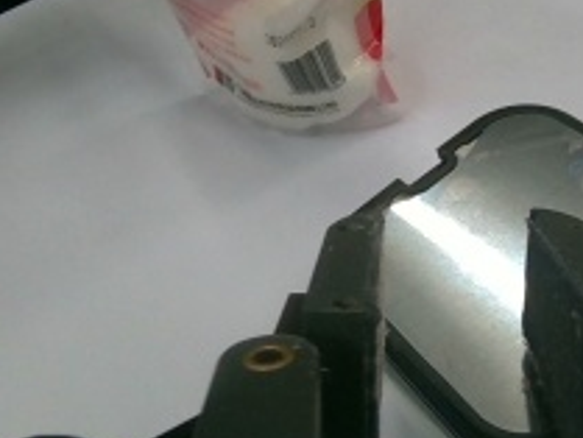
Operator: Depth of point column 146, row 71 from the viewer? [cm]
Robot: Depth: 38.9 cm.
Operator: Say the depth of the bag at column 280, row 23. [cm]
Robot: Roughly 24.2 cm.
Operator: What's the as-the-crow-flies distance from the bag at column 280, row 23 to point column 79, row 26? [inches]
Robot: It comes to 10.1 in.
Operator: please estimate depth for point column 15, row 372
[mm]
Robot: Roughly 278 mm.
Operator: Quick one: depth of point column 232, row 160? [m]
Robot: That's 0.312 m.
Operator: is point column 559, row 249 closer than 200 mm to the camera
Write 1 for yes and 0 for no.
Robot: 1
